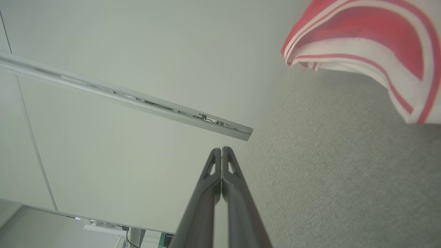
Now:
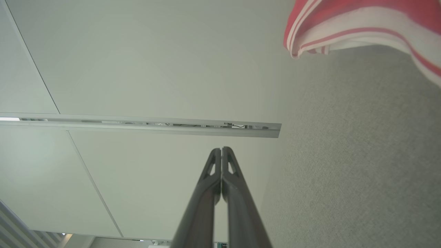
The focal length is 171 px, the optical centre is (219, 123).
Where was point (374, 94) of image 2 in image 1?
[346, 116]
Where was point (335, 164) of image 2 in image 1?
[297, 171]
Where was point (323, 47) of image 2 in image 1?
[315, 63]
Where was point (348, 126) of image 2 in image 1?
[317, 139]
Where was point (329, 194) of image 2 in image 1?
[286, 196]
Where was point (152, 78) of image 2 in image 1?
[134, 47]
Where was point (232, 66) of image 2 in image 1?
[221, 59]
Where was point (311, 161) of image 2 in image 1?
[275, 165]
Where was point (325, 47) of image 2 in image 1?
[317, 63]
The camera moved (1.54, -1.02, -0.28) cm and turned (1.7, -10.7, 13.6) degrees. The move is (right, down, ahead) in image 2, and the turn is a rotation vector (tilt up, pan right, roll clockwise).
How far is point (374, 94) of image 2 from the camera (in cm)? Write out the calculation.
Match in image 1: (346, 116)
Lens distortion: too large to triangulate
Estimated depth ≈ 14.9 cm
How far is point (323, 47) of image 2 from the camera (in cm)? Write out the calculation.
Match in image 1: (315, 63)
Lens distortion: small
With the camera's turn undone = (315, 63) rotated by (-1.7, 10.7, -13.6) degrees = (341, 34)
Parallax in x = 341 - 323 = 18 px
Pixels from centre = 341 - 219 = 122 px
Depth = (focal length * move right - pixels from centre * move ahead) / parallax = (171 * 1.54 - 122 * (-0.28)) / 18 = (263.34 - (-34.16)) / 18 = 297.5 / 18 = 16.5 cm
